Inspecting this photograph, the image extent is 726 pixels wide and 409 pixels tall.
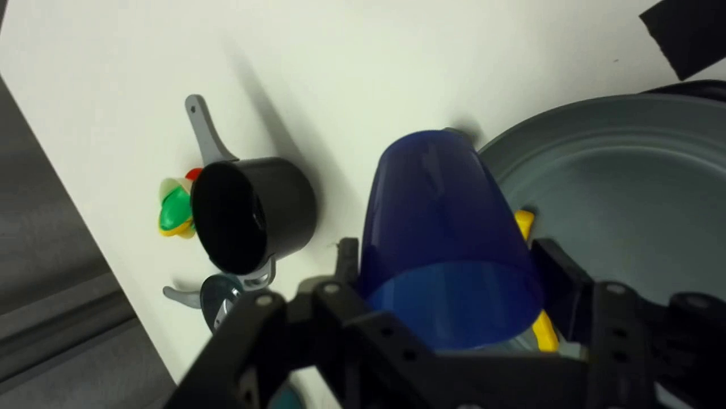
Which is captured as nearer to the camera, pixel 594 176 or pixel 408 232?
pixel 408 232

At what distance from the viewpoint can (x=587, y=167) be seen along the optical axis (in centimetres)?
27.1

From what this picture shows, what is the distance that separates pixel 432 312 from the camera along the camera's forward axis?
0.592 feet

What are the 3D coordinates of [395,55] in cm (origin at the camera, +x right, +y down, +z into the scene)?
(2.6, -13.0, 36.1)

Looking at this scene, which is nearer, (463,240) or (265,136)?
(463,240)

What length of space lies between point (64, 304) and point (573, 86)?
3.828ft

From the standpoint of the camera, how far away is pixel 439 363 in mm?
84

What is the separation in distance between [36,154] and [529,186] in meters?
1.341

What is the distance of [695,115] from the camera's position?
21.7 centimetres

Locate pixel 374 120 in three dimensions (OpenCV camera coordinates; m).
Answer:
(0.009, -0.080, 0.388)

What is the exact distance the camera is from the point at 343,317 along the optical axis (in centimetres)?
10.6

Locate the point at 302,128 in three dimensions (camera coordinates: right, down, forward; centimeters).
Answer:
(-6.5, -8.1, 43.5)

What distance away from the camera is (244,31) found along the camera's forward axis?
1.456 ft

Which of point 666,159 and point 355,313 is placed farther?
point 666,159

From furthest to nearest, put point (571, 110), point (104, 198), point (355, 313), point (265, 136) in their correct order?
point (104, 198), point (265, 136), point (571, 110), point (355, 313)

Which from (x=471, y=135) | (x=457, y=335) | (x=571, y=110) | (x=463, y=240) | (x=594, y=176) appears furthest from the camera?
(x=471, y=135)

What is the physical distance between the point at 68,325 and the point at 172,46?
831 mm

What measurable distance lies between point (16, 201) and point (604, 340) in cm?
135.2

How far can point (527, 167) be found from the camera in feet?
0.936

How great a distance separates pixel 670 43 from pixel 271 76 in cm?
34.2

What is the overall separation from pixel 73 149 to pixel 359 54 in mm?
594

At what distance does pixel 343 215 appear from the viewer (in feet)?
1.431

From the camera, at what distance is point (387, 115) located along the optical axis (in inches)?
14.94
